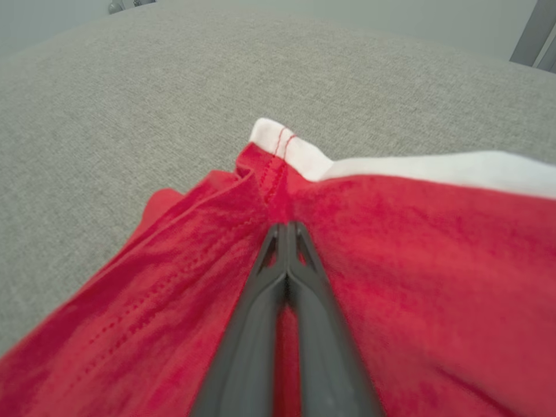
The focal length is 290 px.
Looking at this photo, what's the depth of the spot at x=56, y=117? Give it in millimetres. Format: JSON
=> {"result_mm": 185}
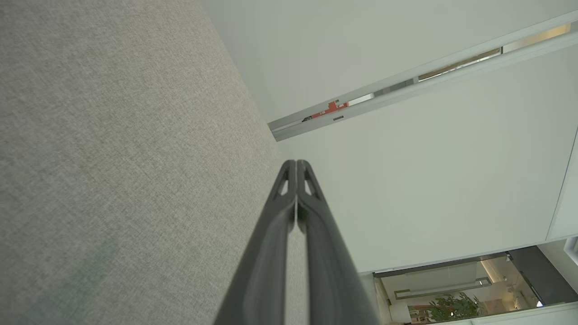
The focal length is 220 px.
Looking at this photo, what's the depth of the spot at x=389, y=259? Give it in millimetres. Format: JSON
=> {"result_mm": 1107}
